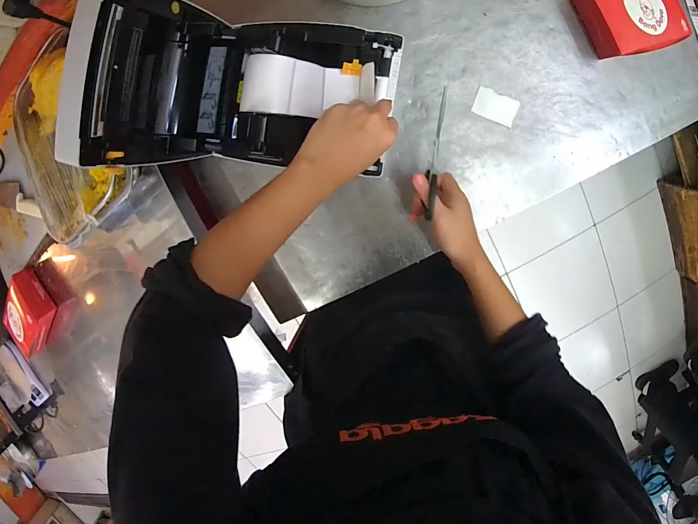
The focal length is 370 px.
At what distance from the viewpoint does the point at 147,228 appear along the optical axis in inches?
79.77

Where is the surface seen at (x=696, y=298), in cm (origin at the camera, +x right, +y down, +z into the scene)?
(147.7, 19.0, 105.1)

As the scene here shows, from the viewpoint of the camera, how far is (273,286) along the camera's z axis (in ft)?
1.785

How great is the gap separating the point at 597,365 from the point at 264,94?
1725 millimetres

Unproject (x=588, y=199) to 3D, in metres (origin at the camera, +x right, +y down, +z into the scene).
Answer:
(0.856, -0.216, 1.110)

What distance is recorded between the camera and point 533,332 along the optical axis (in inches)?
14.42

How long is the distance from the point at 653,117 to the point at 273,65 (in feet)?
1.814

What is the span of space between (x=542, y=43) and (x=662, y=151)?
1093 millimetres

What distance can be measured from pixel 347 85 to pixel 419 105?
4.70 inches

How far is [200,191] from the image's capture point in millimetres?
514

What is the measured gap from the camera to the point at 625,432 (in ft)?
5.058

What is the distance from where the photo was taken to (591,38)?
1.230ft

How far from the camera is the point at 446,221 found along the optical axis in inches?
14.65

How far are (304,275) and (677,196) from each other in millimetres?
1351

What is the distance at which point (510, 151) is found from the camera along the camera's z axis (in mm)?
454

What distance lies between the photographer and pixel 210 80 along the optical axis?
403 mm

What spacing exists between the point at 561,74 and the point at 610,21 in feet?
0.378

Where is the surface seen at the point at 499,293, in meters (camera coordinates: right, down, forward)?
(0.158, 0.035, 0.366)
